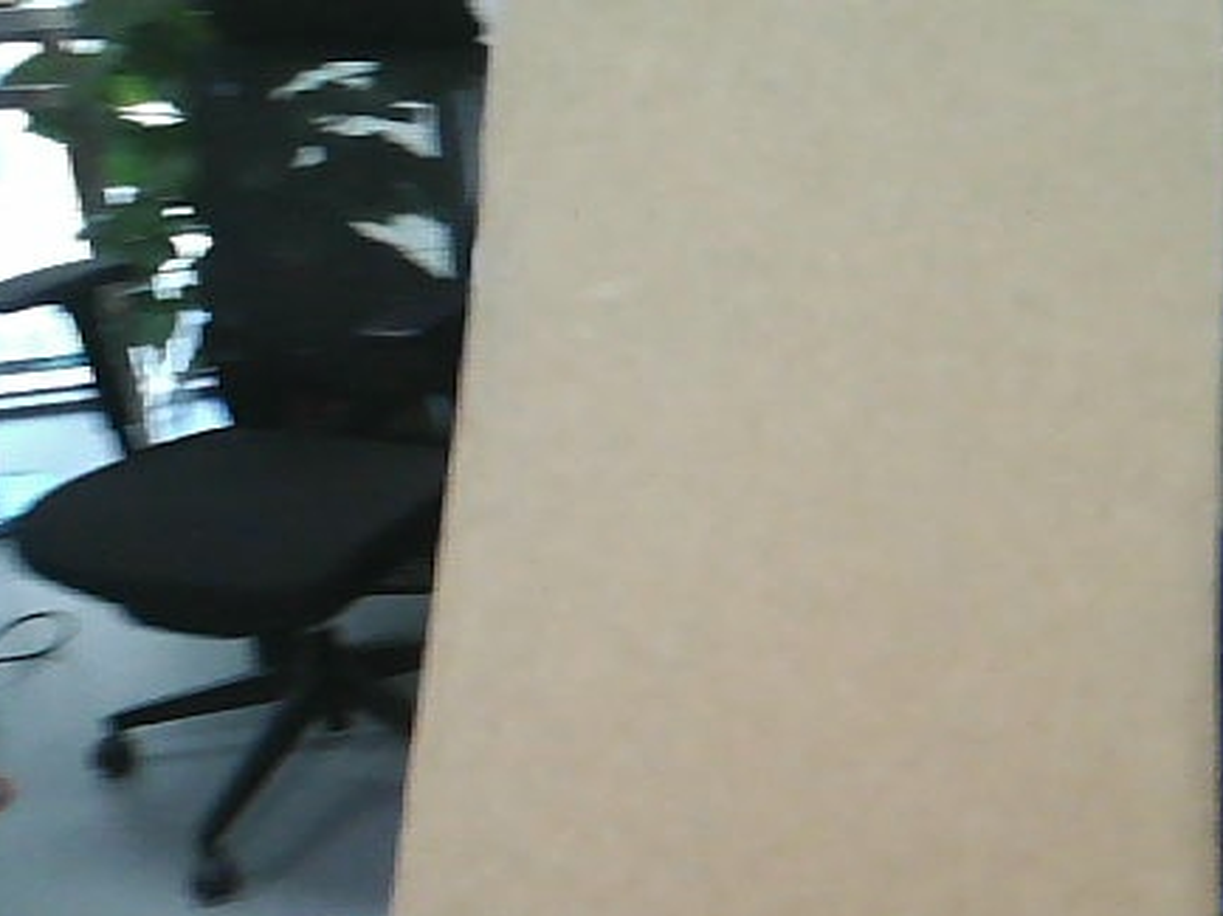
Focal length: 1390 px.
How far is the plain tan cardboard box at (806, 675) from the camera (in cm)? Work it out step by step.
Real span ≈ 4.5 cm
Endpoints: (426, 673), (1215, 679)
Apparent span = √((1215 − 426)² + (679 − 673)²) = 789 px
Distance = focal length × real span ÷ apparent span = 1390 × 4.5 ÷ 789 = 7.9 cm
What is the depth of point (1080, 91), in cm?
8.6
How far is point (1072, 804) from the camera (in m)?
0.077
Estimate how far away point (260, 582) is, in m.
1.734
